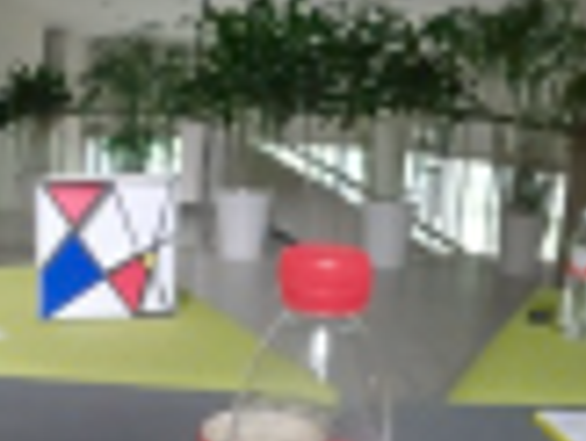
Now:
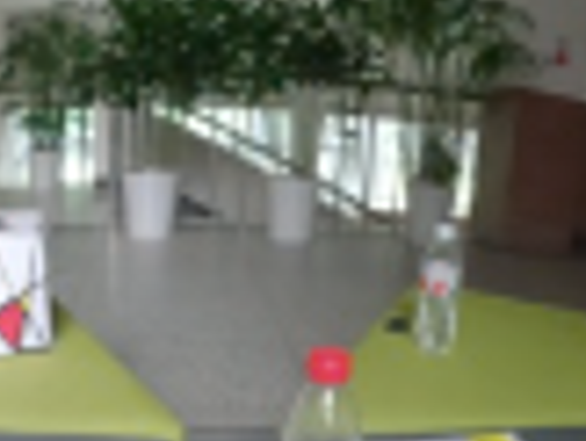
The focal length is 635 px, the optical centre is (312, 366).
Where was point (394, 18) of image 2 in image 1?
[487, 46]
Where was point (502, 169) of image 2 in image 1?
out of view
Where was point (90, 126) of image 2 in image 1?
[177, 152]
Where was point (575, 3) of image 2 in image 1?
out of view
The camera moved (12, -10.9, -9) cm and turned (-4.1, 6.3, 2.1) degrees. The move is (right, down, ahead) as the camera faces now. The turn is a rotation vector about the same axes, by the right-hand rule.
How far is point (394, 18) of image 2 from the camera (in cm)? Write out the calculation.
In image 1: (487, 46)
Lens distortion: too large to triangulate
Depth ≈ 351.9 cm
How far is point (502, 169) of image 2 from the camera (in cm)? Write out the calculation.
In image 1: out of view, so can't triangulate
Depth ≈ 430.0 cm
